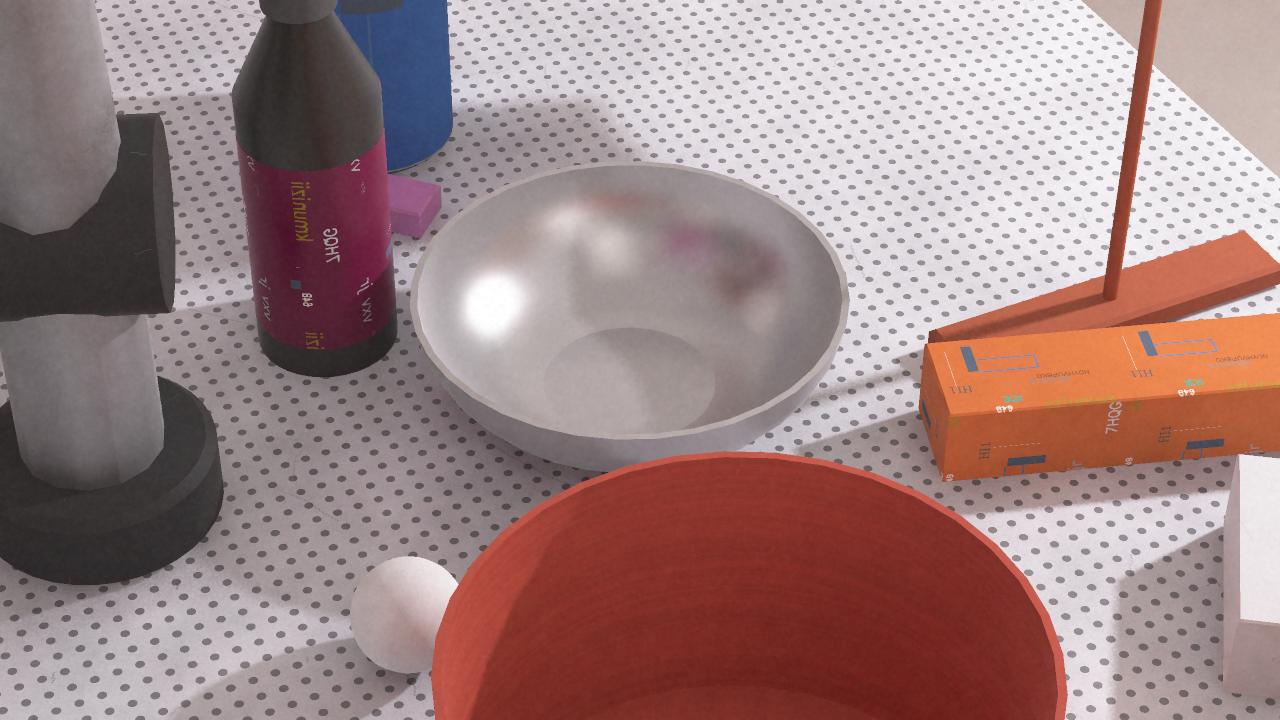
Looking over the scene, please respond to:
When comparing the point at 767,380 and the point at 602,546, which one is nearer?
the point at 602,546

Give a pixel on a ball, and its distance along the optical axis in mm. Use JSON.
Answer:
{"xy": [401, 612], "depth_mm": 996}

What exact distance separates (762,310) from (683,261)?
45mm

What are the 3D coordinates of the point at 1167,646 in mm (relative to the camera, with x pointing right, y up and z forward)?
(198, -107, 1036)

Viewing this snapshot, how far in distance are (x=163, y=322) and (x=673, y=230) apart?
0.221 metres

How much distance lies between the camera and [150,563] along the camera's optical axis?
1055 mm

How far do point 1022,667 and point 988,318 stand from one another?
0.279m

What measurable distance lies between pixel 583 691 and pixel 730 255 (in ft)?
0.826

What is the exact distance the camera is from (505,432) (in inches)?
41.94

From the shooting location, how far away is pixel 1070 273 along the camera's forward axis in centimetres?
120.5

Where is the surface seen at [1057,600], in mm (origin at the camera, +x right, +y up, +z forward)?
(159, -92, 1054)

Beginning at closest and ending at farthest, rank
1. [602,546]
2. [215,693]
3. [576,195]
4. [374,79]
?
[602,546] < [215,693] < [374,79] < [576,195]

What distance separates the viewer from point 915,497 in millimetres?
930

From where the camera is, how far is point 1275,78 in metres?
2.534

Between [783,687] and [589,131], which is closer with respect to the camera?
[783,687]

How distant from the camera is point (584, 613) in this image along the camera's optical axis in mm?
969

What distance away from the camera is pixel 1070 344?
1113 mm

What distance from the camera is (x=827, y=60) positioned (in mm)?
1328
